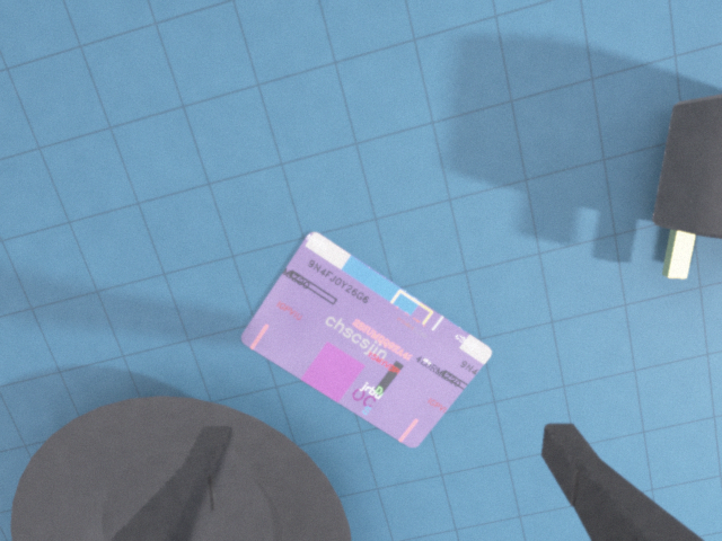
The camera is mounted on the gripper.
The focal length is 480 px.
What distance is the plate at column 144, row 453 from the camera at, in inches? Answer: 7.8 in
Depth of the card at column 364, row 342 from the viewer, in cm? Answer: 18.9 cm
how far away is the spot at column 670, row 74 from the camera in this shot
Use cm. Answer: 16.5 cm
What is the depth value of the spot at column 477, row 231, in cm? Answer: 17.9 cm
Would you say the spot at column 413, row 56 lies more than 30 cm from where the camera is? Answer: nope
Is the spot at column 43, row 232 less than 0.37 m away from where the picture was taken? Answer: yep
